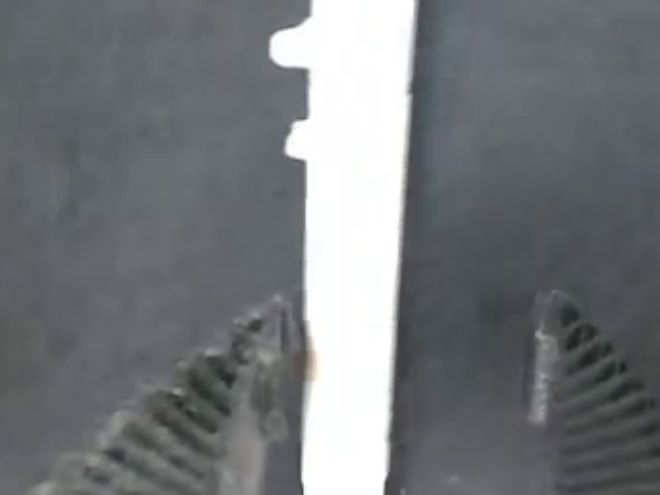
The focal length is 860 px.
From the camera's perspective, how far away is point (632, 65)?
120 mm

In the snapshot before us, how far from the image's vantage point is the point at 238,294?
0.426 ft

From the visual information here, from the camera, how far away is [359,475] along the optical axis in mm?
131

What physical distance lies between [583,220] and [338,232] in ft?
0.121

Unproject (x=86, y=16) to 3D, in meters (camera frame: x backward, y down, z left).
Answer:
(-0.119, -0.032, 0.033)

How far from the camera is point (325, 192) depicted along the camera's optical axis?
0.119 meters

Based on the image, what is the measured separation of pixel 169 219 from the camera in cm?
12.7

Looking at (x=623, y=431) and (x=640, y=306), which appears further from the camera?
(x=640, y=306)

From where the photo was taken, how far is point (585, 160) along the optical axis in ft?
0.405

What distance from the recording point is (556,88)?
12.1cm

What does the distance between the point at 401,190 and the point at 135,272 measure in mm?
41

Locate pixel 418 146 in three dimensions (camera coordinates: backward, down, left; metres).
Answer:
(-0.124, -0.015, -0.013)

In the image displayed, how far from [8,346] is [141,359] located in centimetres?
2.0

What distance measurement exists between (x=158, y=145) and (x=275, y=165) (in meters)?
0.017

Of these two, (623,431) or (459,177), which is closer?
(623,431)

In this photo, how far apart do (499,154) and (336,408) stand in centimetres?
4.4

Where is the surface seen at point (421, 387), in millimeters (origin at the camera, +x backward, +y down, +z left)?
(-134, 22, -14)

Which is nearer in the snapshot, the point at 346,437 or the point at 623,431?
the point at 623,431

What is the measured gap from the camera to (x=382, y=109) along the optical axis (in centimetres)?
11.4

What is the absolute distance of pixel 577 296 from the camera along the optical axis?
0.129 meters
